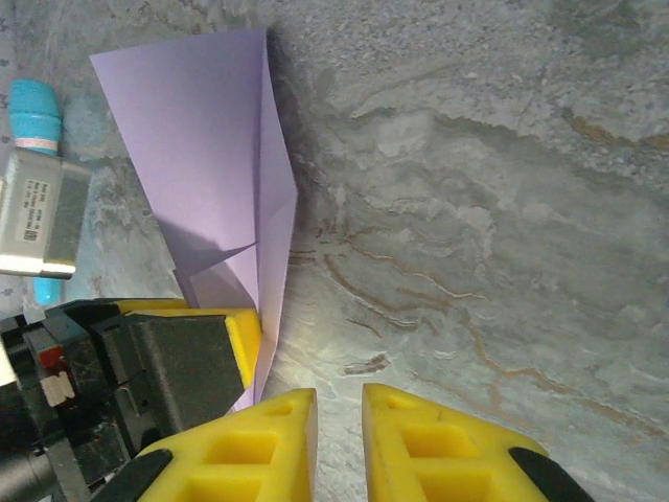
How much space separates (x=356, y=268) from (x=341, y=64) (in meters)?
0.087

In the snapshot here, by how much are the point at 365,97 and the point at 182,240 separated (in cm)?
11.9

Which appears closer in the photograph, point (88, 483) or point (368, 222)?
point (88, 483)

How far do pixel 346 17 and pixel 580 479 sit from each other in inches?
7.27

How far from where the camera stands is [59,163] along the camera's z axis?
14.1 cm

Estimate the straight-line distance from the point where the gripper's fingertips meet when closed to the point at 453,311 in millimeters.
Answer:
64

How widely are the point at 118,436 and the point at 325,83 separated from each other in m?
0.158

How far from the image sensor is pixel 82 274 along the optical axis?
41.1cm

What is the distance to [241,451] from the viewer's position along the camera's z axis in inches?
2.86

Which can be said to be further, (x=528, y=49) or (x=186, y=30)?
(x=186, y=30)

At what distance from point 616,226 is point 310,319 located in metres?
0.124

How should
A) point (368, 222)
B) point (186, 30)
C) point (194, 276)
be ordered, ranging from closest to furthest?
point (368, 222), point (194, 276), point (186, 30)

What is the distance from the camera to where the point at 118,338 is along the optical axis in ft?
0.485

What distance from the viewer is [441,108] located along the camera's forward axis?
0.466ft

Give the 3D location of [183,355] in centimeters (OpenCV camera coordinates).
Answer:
(-6.0, 4.0, 15.9)

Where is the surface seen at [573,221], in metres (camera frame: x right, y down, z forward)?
(0.068, -0.009, 0.115)

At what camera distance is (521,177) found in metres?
0.125

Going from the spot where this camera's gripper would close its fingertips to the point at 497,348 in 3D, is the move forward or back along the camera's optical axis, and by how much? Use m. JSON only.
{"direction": "forward", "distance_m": 0.037}

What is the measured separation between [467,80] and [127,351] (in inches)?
6.07

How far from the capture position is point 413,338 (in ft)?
0.498

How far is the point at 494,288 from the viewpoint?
131 mm

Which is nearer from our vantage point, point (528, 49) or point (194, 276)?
point (528, 49)

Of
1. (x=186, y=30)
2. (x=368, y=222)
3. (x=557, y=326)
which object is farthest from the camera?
(x=186, y=30)

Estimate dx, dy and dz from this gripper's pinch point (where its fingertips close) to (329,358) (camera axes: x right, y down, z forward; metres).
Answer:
(-0.004, 0.012, 0.088)

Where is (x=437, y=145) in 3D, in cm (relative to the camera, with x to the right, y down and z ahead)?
(3.6, -3.7, 14.4)

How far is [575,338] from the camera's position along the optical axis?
116 millimetres

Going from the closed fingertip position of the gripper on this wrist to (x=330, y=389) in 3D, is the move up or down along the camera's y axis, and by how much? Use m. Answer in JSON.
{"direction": "down", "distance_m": 0.026}
